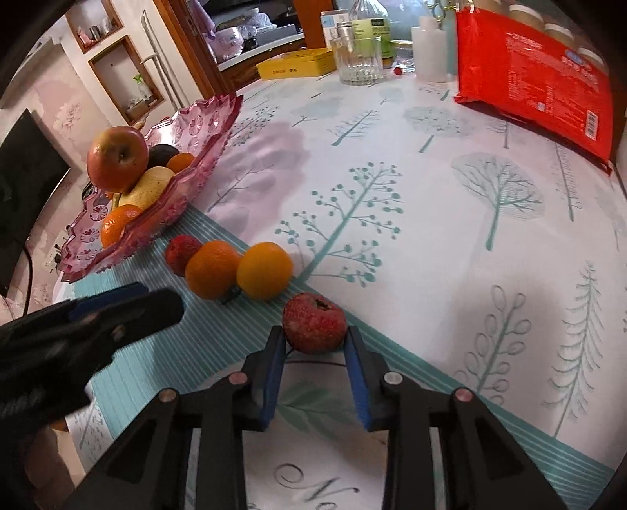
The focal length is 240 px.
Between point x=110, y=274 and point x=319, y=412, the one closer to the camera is point x=319, y=412.
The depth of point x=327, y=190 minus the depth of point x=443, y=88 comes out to -7.2 centimeters.
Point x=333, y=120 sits 24.6 centimeters from the camera.
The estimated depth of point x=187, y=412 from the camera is 6.1 centimeters.
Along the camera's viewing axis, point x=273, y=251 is 13.5 centimeters out.
